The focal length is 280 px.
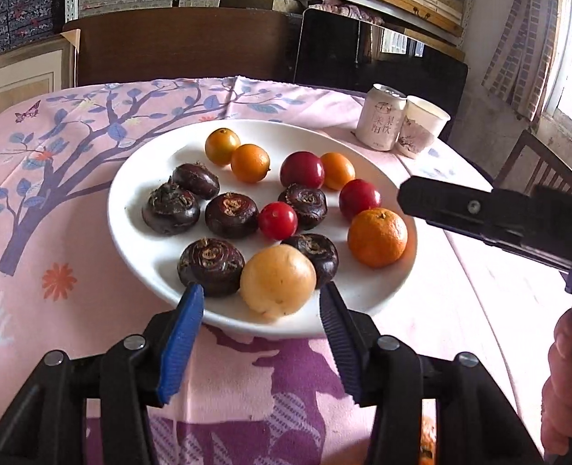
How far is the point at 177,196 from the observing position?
0.633 ft

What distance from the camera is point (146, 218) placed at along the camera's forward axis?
0.611ft

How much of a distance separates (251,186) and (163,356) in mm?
208

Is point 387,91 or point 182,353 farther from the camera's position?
point 387,91

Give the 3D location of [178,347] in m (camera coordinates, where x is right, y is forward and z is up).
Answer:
(-0.034, 0.081, -0.038)

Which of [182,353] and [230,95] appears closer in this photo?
[182,353]

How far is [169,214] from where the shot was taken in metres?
0.185

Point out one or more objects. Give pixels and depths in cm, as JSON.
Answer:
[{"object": "pale yellow fruit", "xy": [277, 279], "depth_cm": 14.5}, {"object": "mandarin", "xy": [377, 236], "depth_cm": 19.4}, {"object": "white plate", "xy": [134, 197], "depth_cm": 20.4}]

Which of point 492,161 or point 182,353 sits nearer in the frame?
point 182,353

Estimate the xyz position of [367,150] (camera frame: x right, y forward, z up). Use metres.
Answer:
(0.121, 0.390, 0.118)

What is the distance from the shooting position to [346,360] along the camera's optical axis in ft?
0.278

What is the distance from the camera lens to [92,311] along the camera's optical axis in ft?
0.485

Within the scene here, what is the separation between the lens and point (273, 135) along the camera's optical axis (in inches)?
12.28

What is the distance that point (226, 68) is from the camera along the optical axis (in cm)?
93.6

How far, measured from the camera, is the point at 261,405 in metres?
0.139

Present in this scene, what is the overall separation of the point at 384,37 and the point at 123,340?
50.63 inches

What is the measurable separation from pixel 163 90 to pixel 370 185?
37.9 cm

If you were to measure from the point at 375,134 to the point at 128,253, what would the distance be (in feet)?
1.170
